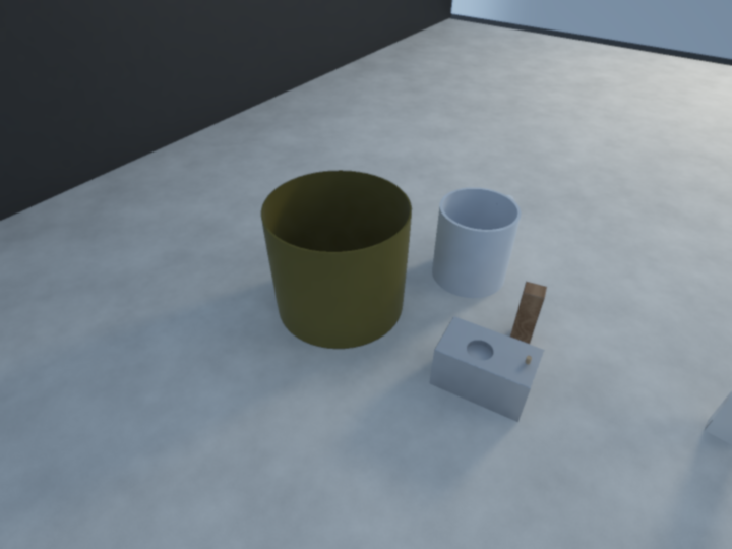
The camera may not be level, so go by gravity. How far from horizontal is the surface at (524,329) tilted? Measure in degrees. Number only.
90
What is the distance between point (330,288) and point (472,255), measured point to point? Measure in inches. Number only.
6.2
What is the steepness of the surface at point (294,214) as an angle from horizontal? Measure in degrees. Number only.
89
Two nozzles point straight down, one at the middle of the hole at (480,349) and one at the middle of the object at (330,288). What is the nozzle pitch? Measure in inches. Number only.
6.4
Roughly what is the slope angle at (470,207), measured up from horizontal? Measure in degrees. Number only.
90
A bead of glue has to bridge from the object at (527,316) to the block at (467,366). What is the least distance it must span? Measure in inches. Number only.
1.6
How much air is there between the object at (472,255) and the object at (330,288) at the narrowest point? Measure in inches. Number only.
1.6
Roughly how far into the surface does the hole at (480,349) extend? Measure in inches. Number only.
0.2
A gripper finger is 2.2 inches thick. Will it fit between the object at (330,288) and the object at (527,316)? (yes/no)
yes
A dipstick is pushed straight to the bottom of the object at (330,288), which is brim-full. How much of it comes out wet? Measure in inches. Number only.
4.5
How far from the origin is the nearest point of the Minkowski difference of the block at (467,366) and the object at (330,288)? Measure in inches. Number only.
2.3
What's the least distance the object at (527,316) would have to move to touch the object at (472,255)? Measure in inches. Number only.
2.0
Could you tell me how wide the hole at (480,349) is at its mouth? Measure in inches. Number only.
0.9
